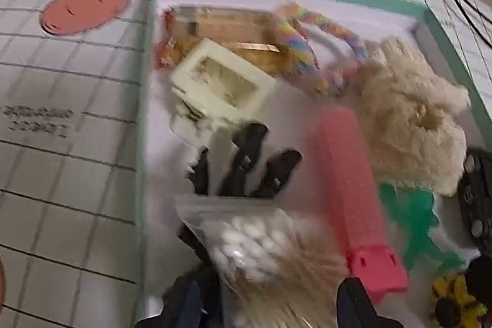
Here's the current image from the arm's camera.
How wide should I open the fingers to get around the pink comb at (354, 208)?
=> 26 mm.
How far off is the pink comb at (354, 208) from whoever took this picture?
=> 181 mm.
